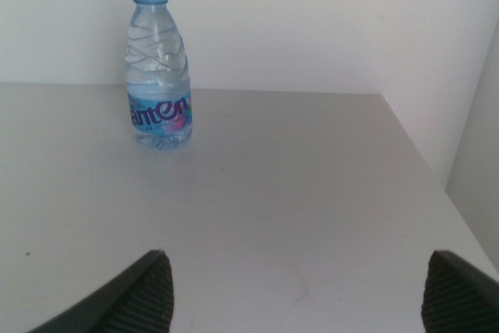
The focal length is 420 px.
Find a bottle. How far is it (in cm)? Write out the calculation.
Pixel: (156, 73)
Endpoints: (125, 76), (187, 72)
Size in pixels = sqrt((187 - 125)^2 + (76 - 72)^2) = 62 px
Physical size ≈ 6.4 cm
Depth = focal length * physical size / size in pixels = 420 * 6.4 / 62 = 43.4 cm
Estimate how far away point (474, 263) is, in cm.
34.2
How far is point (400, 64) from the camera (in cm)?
64.3
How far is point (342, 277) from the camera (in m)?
0.320
